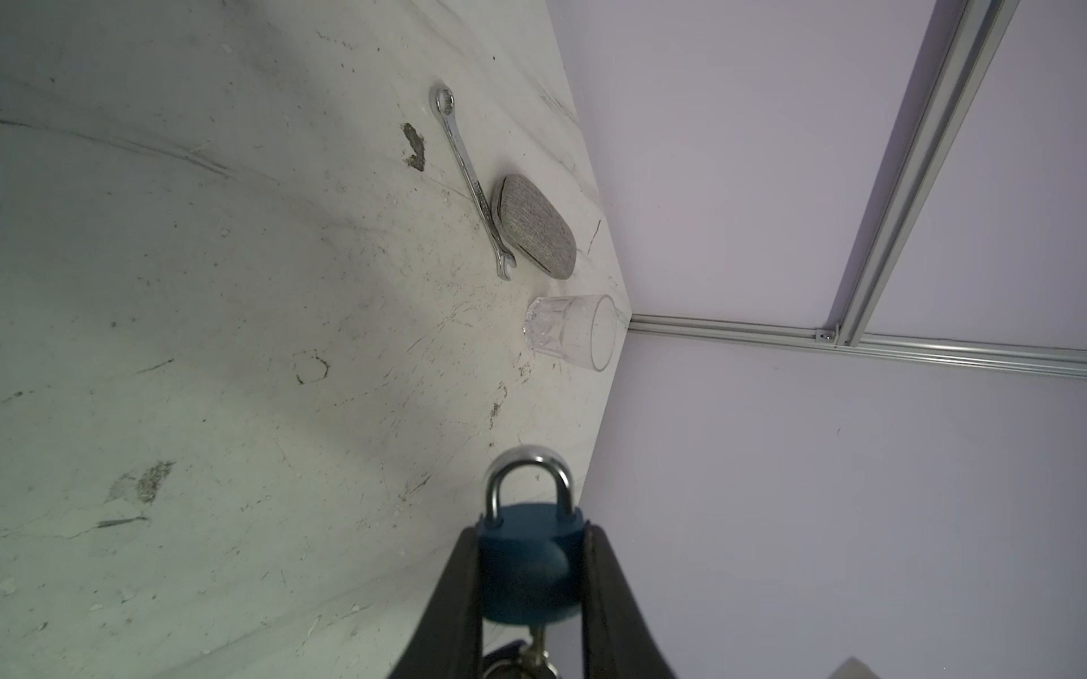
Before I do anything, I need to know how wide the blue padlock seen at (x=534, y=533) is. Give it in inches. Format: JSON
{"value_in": 0.9}

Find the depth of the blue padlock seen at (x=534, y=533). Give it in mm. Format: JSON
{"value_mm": 86}

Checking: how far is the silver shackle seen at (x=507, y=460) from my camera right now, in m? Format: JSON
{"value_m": 0.094}

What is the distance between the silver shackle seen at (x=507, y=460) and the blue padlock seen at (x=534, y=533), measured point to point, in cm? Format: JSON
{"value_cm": 1.7}

